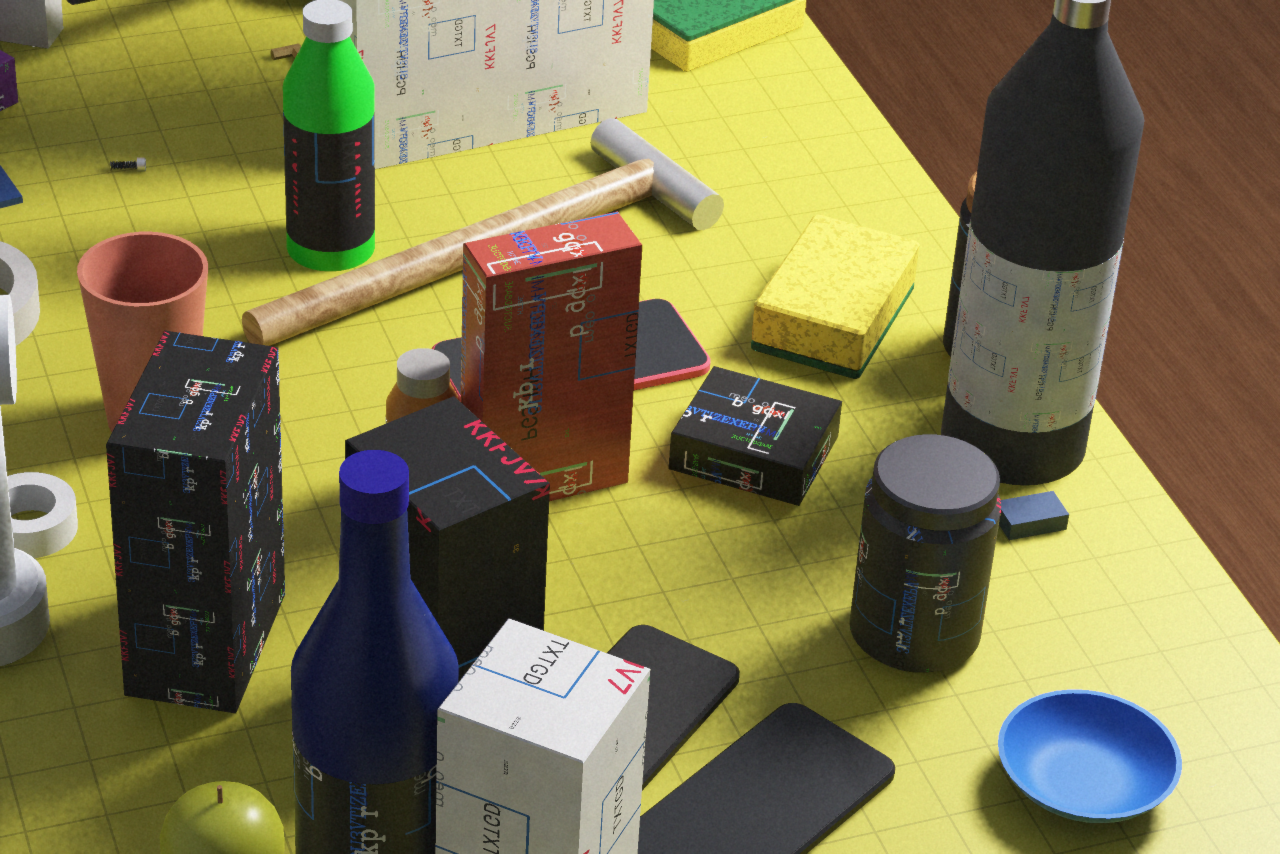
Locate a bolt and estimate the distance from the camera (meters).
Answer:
(136, 164), 2.039 meters

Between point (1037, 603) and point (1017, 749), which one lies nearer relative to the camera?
point (1017, 749)

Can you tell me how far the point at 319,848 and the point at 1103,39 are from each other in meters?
0.62

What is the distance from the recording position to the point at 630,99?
211.8 cm

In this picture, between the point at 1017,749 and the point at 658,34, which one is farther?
the point at 658,34

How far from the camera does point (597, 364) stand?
1745 millimetres

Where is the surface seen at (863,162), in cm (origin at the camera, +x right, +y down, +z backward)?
(15.2, -18.0, -209.6)

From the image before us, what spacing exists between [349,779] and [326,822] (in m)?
0.04

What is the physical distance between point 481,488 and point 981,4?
213.5 centimetres

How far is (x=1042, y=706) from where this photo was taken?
1.65 m

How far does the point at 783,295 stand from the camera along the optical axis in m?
1.91

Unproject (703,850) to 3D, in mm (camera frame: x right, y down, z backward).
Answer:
(32, 215, -1567)

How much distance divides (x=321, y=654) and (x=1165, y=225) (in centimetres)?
199.9

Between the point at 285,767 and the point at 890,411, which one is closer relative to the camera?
the point at 285,767

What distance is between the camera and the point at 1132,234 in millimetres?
3207

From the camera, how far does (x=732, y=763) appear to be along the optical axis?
161.8 centimetres

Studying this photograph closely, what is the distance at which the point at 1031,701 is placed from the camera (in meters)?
1.65

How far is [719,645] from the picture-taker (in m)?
1.70
